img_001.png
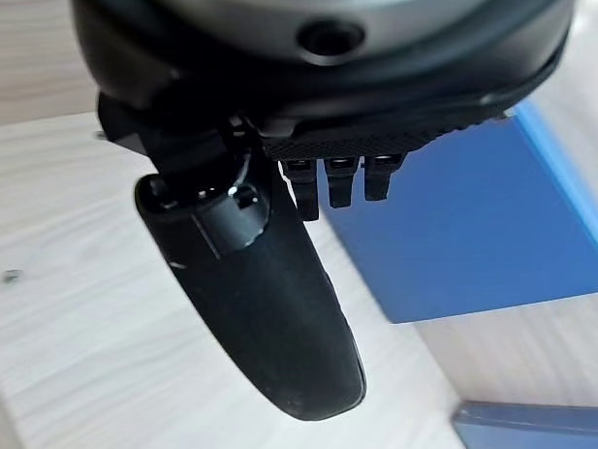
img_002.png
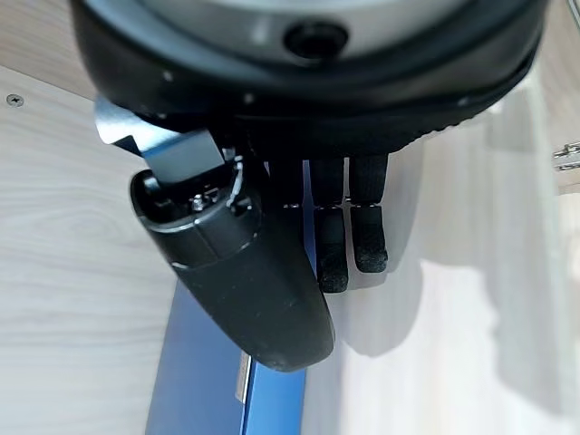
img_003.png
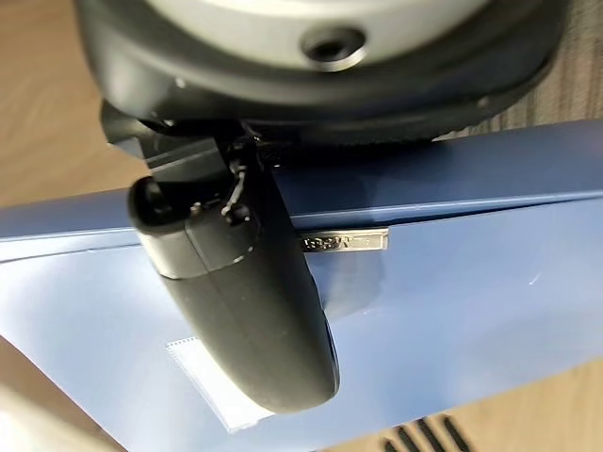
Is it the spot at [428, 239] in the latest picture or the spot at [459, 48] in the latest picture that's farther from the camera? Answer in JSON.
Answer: {"estimate": "spot at [428, 239] in the latest picture"}
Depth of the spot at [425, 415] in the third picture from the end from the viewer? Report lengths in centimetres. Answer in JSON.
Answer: {"estimate_cm": 38.6}
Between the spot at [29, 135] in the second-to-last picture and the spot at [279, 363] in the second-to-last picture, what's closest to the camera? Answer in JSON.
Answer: {"estimate": "spot at [279, 363] in the second-to-last picture"}
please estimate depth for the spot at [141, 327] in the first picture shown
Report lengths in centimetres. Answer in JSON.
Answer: {"estimate_cm": 26.9}
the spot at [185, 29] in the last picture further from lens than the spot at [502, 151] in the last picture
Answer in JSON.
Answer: {"estimate": false}
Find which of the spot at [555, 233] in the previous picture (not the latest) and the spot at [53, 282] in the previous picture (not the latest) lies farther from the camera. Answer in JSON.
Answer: {"estimate": "spot at [53, 282] in the previous picture (not the latest)"}
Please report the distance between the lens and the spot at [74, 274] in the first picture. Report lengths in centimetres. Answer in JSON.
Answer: {"estimate_cm": 26.2}
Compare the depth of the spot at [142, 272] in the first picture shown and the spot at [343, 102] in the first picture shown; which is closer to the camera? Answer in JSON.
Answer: {"estimate": "spot at [343, 102] in the first picture shown"}
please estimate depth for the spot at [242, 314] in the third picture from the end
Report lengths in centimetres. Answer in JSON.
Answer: {"estimate_cm": 6.7}
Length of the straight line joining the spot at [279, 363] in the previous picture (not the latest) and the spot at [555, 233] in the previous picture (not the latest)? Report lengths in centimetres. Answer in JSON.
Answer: {"estimate_cm": 9.1}
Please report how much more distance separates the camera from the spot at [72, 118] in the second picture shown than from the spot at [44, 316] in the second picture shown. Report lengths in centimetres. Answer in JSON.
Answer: {"estimate_cm": 4.1}
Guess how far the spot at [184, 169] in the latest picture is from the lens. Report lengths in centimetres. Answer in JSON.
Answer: {"estimate_cm": 5.7}
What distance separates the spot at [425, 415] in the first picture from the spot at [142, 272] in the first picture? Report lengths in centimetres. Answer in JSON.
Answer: {"estimate_cm": 39.8}
